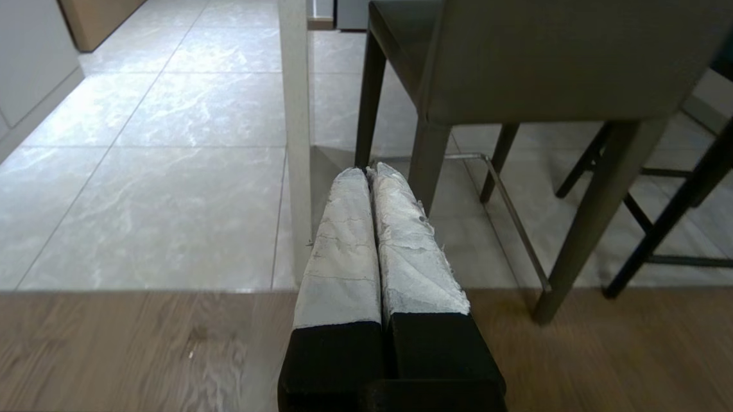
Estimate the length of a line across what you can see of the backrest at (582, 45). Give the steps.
Real size ≈ 36.8 cm
Edge pixels: (431, 45), (719, 45)
Size in pixels = 719 - 431 = 288 px
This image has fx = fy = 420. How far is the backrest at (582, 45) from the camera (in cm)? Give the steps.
Distance from the camera = focal length * real size / size in pixels = 420 * 36.8 / 288 = 53.7 cm
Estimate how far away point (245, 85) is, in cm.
176.1
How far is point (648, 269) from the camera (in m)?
1.057
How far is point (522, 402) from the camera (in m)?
0.804
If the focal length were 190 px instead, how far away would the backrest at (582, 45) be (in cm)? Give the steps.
Distance from the camera = focal length * real size / size in pixels = 190 * 36.8 / 288 = 24.3 cm
